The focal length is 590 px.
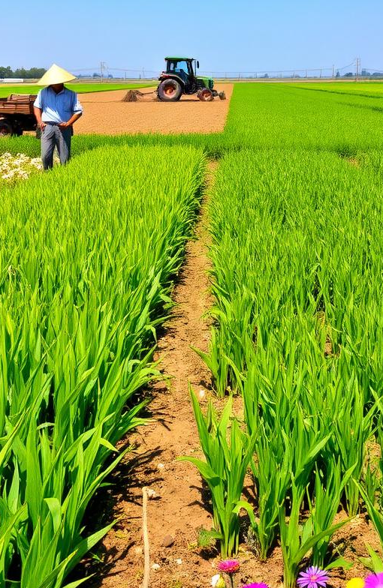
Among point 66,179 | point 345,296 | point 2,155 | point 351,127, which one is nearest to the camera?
point 345,296

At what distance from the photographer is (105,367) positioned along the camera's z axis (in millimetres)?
2484

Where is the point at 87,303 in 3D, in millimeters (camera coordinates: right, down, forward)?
(-502, 40, 2893)

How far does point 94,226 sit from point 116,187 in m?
1.86

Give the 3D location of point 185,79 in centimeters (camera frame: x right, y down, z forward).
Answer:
(-32, -1078, 2877)

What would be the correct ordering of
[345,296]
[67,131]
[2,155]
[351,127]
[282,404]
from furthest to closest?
[351,127] → [2,155] → [67,131] → [345,296] → [282,404]

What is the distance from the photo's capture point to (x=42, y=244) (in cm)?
399

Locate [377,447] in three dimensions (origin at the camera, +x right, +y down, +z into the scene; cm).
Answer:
(80, 65, 266)

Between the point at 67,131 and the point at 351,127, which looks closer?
the point at 67,131

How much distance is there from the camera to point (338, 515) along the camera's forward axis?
2272mm

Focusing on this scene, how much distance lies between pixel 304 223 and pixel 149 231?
1.54 m

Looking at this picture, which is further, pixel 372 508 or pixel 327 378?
pixel 327 378

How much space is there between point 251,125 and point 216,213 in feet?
33.1

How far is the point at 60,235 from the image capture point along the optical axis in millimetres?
4290

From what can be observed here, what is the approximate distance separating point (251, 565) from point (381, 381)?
3.06 feet

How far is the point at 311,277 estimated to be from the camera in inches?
154

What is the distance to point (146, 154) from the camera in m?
9.67

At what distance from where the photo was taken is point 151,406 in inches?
120

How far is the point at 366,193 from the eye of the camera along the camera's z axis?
656 centimetres

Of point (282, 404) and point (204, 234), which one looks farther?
point (204, 234)

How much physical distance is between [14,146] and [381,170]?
819 cm

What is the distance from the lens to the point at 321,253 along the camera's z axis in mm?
4330

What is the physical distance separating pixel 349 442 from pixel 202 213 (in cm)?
633
